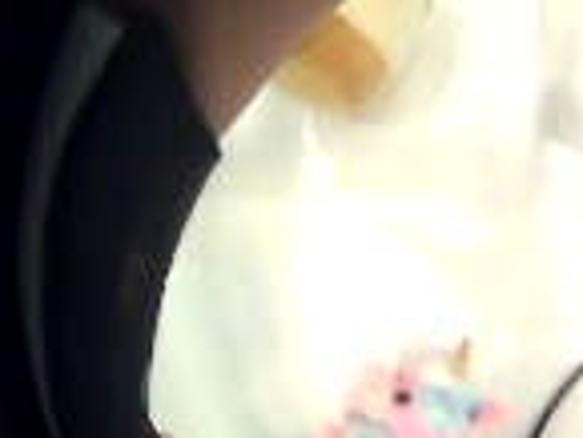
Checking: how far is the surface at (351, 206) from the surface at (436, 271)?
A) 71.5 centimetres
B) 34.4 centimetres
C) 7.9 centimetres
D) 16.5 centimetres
C
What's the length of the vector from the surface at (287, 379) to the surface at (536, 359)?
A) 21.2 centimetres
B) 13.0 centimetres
A
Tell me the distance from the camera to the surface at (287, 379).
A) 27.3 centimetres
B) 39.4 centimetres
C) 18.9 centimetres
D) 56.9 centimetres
A
